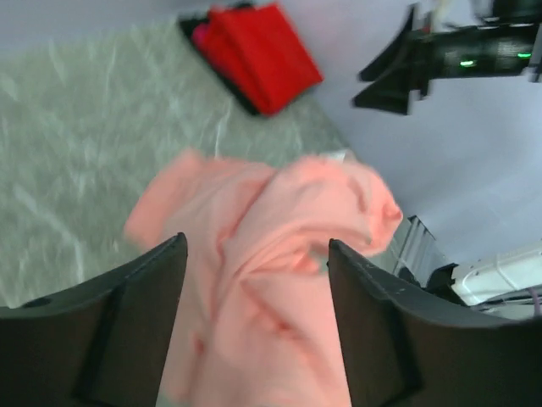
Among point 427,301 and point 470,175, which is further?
point 470,175

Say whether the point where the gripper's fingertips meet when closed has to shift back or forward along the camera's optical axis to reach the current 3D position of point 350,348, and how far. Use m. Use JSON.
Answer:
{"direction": "back", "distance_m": 0.042}

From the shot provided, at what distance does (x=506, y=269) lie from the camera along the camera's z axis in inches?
20.51

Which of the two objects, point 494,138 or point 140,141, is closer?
point 140,141

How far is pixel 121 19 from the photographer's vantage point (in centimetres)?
54.7

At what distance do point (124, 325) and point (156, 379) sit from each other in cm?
3.7

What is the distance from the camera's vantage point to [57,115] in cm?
45.7

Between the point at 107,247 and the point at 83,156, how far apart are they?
13.4cm

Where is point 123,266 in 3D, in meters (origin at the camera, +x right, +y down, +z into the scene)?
(-0.046, 0.019, 0.103)

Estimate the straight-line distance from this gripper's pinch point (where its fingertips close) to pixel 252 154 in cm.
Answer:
50.6

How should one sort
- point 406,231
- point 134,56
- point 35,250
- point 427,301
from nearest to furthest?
point 427,301 → point 35,250 → point 134,56 → point 406,231

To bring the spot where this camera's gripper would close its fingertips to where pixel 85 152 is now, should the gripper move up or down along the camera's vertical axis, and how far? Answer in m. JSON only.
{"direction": "up", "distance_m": 0.092}

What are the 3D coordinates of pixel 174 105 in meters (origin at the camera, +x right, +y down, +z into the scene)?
(-0.169, -0.176, 0.582)

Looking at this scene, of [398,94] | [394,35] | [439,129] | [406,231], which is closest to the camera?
[398,94]

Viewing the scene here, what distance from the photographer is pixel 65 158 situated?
0.440 metres

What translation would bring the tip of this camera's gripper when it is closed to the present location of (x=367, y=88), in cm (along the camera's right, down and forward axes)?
(13.7, -17.4, 29.2)

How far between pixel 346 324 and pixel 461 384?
63 millimetres

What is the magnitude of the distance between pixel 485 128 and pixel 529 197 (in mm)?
190

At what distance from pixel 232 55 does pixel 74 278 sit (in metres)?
0.463

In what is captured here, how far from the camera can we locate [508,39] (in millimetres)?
372

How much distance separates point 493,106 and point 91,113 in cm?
74.3

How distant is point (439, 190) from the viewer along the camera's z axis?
82.2cm

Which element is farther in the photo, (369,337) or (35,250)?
(35,250)

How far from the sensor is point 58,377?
6.4cm

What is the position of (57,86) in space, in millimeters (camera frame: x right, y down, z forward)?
(-308, -173, 475)

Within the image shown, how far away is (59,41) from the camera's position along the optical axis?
1.597 ft

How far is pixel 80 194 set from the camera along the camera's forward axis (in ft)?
1.421
